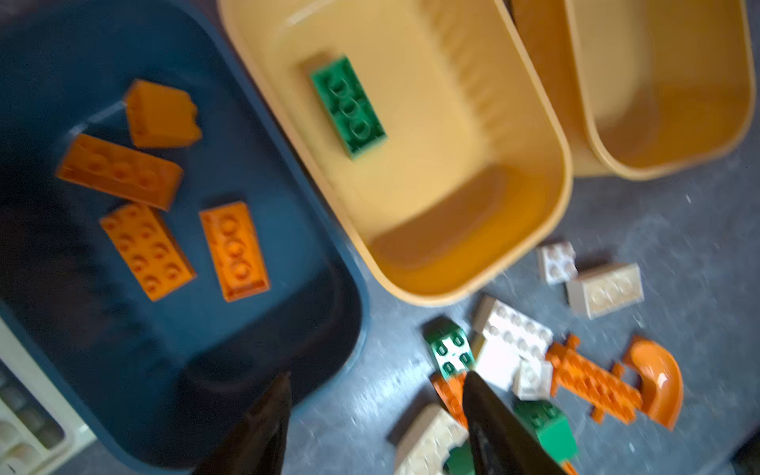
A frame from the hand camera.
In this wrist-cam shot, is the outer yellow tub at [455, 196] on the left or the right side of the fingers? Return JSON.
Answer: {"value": "right"}
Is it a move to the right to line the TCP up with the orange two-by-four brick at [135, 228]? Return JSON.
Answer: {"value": false}
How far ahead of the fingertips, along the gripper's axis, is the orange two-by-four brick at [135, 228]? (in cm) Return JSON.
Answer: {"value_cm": 10.9}
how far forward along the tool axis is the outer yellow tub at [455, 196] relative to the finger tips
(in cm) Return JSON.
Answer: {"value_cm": 16.7}
